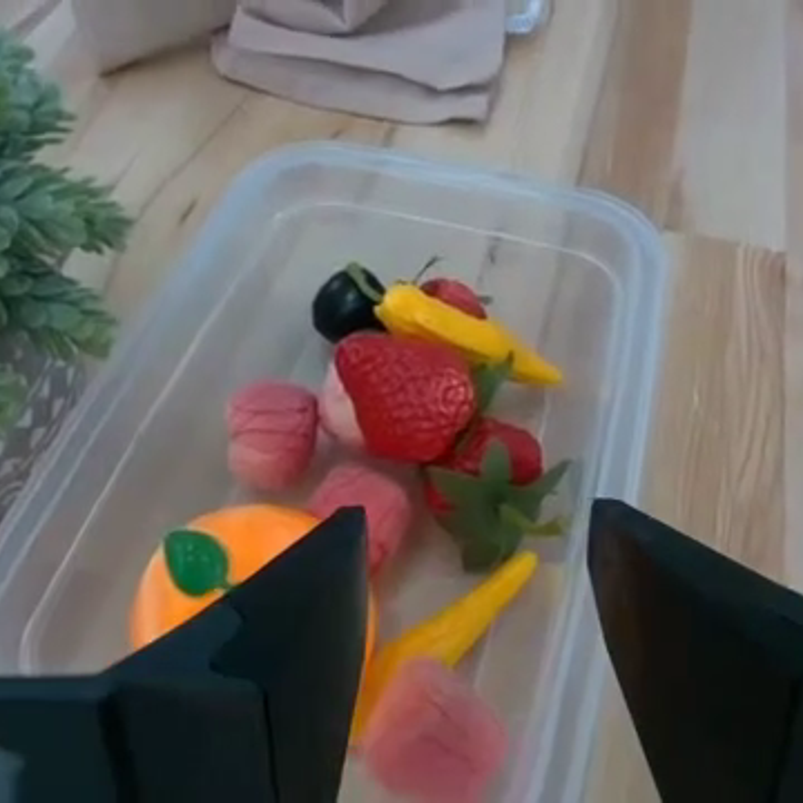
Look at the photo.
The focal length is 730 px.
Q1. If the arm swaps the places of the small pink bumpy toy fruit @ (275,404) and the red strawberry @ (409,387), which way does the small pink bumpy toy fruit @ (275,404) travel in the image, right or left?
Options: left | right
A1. right

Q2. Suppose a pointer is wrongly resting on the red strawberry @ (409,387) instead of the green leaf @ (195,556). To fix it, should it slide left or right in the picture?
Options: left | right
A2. left

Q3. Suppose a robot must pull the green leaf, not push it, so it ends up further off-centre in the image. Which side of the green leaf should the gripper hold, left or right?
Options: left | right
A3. left

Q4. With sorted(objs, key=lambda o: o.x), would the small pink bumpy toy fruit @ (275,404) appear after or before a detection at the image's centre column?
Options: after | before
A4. before

